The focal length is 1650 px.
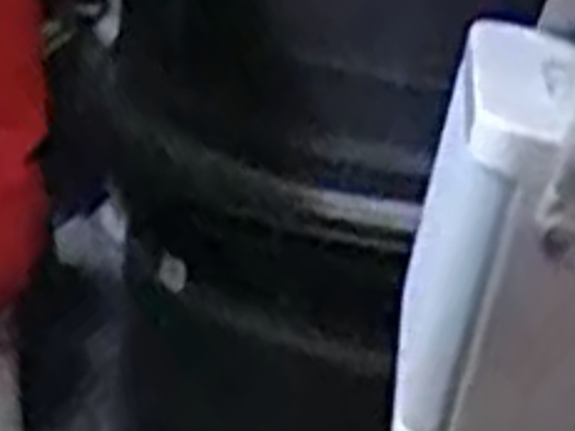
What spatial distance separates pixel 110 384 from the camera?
1227mm

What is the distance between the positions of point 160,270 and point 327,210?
0.191 m

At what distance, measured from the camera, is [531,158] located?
67.6cm

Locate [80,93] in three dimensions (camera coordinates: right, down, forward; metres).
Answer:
(-0.193, -0.114, 1.535)

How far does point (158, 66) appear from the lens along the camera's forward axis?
1097mm

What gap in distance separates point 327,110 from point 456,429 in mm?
516

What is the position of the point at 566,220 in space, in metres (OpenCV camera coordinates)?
(0.115, 0.002, 0.680)

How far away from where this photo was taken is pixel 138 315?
1232mm

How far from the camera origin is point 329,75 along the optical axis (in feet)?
3.906

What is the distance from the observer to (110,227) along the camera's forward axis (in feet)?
4.707

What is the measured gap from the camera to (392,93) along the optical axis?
1250 mm

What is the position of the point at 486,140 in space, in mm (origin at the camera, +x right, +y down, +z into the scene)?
(84, -31, 692)

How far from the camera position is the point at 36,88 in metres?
0.970

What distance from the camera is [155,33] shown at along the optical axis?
111.5cm

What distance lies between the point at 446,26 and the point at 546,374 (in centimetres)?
62.7

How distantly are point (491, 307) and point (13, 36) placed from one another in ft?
1.211
